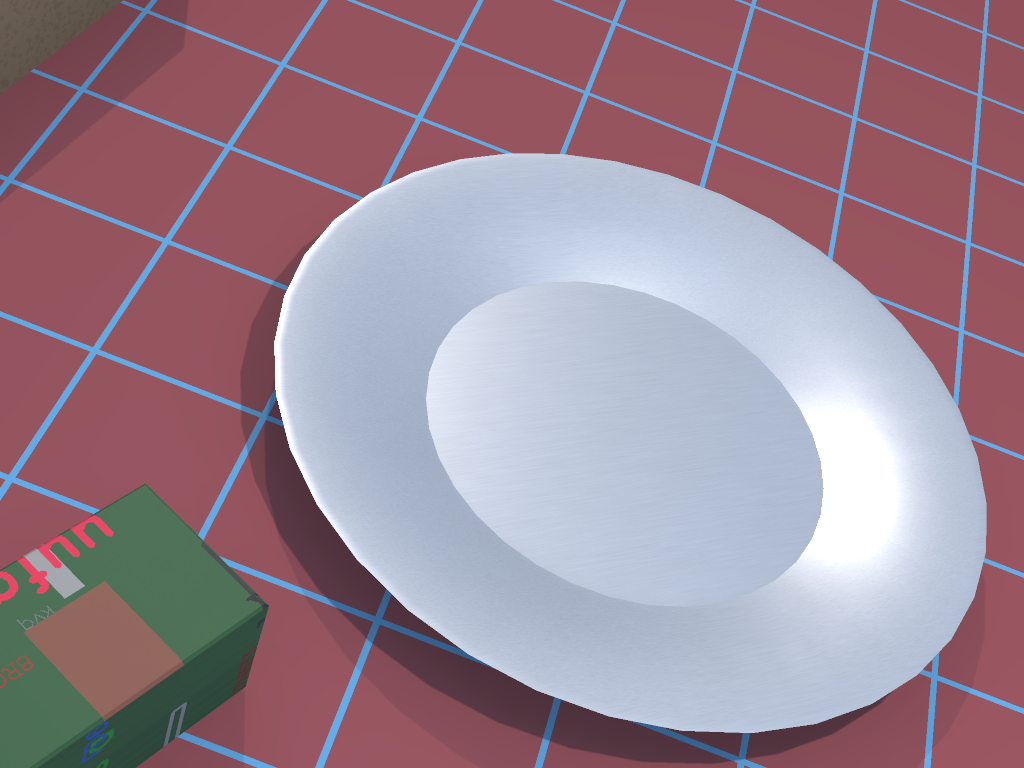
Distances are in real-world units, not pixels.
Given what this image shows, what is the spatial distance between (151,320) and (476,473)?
0.106m

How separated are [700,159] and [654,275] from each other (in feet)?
0.264

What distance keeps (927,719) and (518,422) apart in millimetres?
144

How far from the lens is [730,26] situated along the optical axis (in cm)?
66.6

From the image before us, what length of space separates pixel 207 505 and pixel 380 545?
5.0 centimetres

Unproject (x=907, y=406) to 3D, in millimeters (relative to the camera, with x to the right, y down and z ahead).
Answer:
(127, 7, 518)

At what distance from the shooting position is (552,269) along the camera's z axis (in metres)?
0.528

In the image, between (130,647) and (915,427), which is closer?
(130,647)

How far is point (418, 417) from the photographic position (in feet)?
1.543

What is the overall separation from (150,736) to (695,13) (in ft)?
1.334

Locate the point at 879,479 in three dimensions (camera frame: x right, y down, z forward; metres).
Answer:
(0.113, 0.029, 0.498)

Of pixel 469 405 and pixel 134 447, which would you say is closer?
pixel 134 447

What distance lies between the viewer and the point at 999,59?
27.87 inches

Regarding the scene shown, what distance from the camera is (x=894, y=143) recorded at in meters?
0.642

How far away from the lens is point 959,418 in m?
0.516

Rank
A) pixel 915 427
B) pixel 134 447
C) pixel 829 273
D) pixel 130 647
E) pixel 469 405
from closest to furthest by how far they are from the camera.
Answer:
pixel 130 647, pixel 134 447, pixel 469 405, pixel 915 427, pixel 829 273

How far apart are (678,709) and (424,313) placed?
0.151m

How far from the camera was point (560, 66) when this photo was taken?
61.5 cm

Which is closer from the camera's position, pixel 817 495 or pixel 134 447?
pixel 134 447

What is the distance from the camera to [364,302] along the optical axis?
19.09 inches

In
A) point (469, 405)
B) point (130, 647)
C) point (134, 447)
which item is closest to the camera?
point (130, 647)

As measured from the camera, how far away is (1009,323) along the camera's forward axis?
58.5cm

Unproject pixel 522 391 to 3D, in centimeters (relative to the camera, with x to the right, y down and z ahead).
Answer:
(0.3, 0.2, 49.0)
